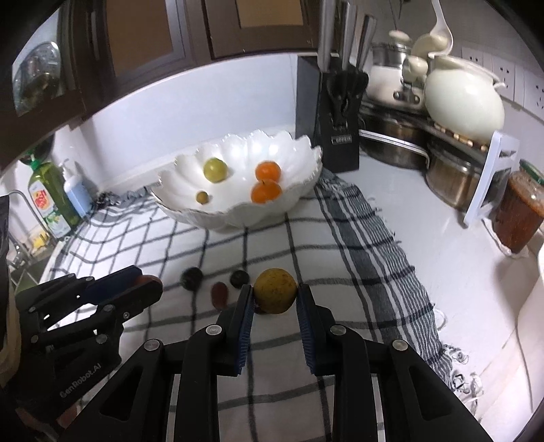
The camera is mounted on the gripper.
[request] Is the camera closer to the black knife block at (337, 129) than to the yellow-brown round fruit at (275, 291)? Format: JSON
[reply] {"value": false}
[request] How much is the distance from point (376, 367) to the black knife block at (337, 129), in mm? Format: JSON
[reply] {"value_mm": 364}
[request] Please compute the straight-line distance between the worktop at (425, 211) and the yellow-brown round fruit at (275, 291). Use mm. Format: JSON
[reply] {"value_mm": 308}
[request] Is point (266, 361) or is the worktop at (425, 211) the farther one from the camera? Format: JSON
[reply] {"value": "worktop at (425, 211)"}
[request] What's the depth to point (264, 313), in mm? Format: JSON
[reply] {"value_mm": 200}
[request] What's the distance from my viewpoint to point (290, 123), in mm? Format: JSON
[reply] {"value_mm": 477}
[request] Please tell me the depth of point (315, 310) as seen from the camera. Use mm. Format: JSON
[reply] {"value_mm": 94}
